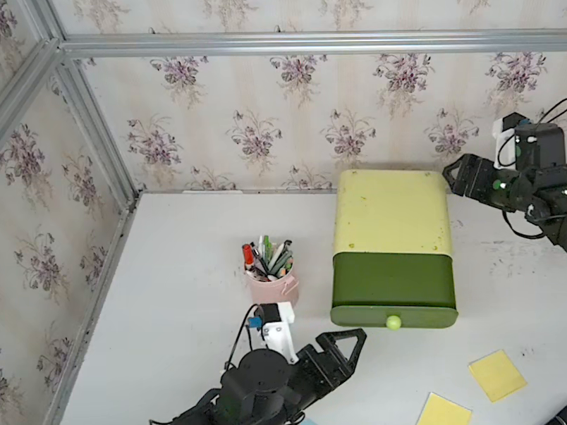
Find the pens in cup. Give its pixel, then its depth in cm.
(263, 259), 98.2 cm
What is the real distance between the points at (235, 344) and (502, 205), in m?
0.449
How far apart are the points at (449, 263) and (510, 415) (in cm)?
29.1
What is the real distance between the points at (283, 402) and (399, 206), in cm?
42.3
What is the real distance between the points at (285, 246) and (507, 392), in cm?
48.0
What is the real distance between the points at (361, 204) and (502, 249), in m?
0.397
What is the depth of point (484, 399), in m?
0.912
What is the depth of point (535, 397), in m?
0.910
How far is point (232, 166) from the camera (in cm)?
122.1
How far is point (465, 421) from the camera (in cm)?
88.0
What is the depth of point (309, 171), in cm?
123.2
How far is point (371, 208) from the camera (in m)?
0.897
